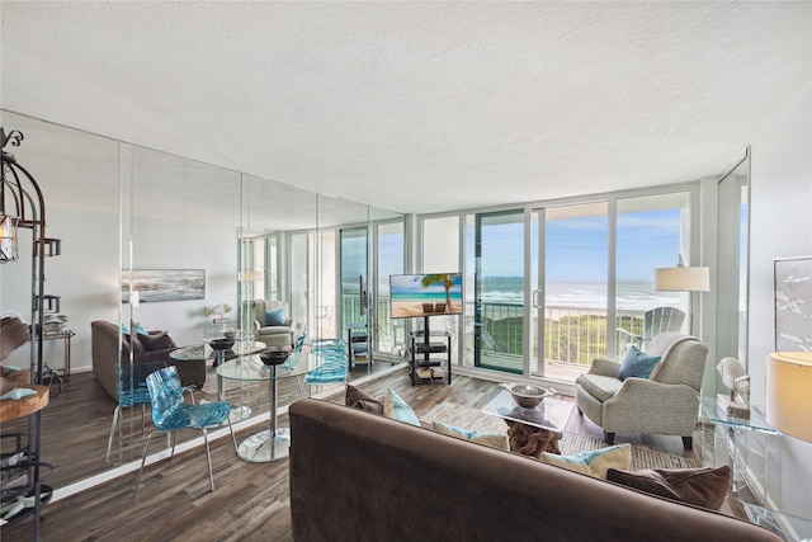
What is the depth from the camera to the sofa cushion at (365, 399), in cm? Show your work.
Edges: (344, 395), (383, 405)
True size parallel to the image plane ~ 22.0 cm
Size in pixels = sqrt((383 - 344)**2 + (405 - 395)**2) = 40 px
Focal length ~ 330 px
Distance from the camera = focal length * true size / size in pixels = 330 * 22.0 / 40 = 181.5 cm
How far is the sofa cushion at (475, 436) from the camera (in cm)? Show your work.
Edges: (431, 425), (508, 443)
True size parallel to the image plane ~ 35.0 cm
Size in pixels = sqrt((508 - 431)**2 + (443 - 425)**2) = 79 px
Distance from the camera = focal length * true size / size in pixels = 330 * 35.0 / 79 = 146.2 cm
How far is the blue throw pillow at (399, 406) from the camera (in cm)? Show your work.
Edges: (386, 392), (420, 426)
True size parallel to the image plane ~ 26.1 cm
Size in pixels = sqrt((420 - 386)**2 + (426 - 392)**2) = 48 px
Distance from the camera = focal length * true size / size in pixels = 330 * 26.1 / 48 = 179.4 cm
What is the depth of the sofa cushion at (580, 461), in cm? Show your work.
Edges: (541, 460), (631, 450)
True size parallel to the image plane ~ 34.9 cm
Size in pixels = sqrt((631 - 541)**2 + (460 - 450)**2) = 91 px
Distance from the camera = focal length * true size / size in pixels = 330 * 34.9 / 91 = 126.6 cm
